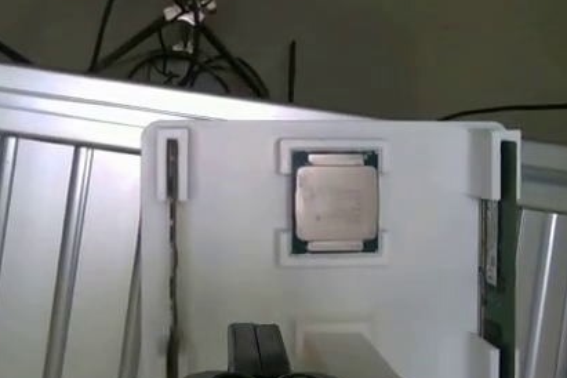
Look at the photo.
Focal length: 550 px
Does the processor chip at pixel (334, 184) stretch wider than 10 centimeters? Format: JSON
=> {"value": false}
